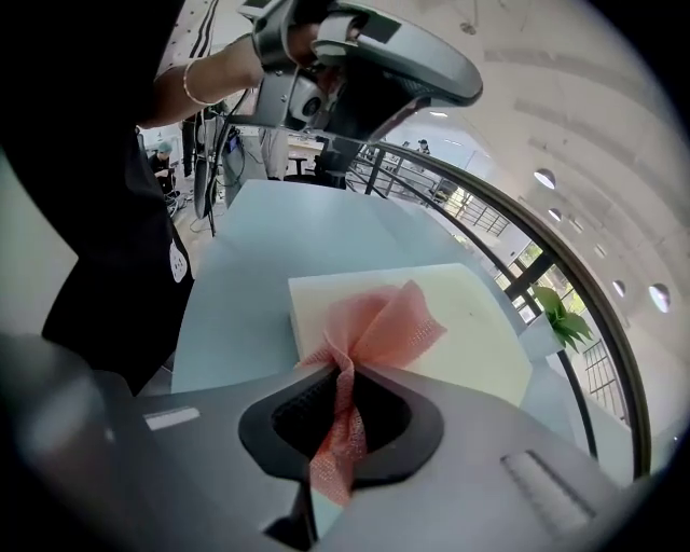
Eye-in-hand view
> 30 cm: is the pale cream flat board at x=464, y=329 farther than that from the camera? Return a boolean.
False
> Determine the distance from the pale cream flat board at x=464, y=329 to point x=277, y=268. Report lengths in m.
Roughly 0.277 m.
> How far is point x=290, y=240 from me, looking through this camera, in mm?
It's about 300 mm away.
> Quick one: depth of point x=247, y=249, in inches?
Around 10.0 in.
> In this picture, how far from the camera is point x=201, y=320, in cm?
It's roughly 15.6 cm from the lens.
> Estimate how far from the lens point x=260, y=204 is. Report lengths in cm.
It's roughly 36.7 cm from the lens.
